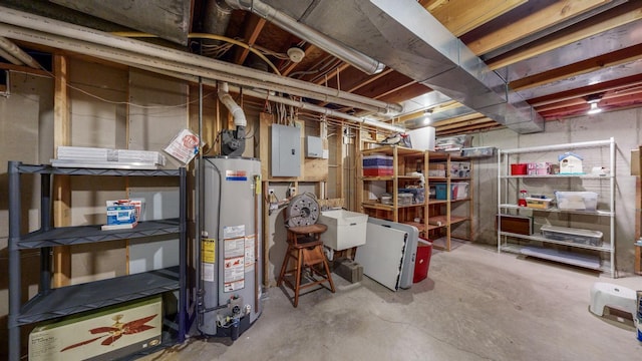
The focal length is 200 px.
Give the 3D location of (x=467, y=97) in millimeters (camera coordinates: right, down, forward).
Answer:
(1521, -857, 2107)

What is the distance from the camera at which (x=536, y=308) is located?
7.02 ft

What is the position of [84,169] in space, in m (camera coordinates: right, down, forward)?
(-1.56, -0.07, 1.34)

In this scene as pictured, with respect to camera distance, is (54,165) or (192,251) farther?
(192,251)

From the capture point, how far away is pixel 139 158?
1523 mm

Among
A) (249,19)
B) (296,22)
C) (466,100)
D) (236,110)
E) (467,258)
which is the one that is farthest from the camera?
(467,258)

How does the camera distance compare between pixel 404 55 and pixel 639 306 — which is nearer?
pixel 404 55

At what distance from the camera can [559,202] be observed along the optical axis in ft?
10.3

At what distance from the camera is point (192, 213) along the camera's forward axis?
2086 mm

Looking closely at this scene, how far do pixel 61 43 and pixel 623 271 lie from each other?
21.7 ft

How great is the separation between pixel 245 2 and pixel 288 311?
8.12ft

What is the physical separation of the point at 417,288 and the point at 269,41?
10.2 feet

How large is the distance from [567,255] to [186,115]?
18.5 feet

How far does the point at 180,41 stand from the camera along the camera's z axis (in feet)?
4.87

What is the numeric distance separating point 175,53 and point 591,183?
5.66 metres

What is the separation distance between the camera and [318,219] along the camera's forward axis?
255 cm

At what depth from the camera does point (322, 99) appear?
88.1 inches

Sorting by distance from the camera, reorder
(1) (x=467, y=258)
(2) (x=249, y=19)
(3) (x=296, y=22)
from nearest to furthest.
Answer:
(3) (x=296, y=22) < (2) (x=249, y=19) < (1) (x=467, y=258)

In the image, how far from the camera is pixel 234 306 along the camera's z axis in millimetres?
1699

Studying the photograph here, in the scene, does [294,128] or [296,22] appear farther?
[294,128]

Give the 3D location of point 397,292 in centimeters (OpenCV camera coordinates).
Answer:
(92, 134, 244)

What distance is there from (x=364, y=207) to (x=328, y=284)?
1399mm

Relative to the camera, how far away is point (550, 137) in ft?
11.7
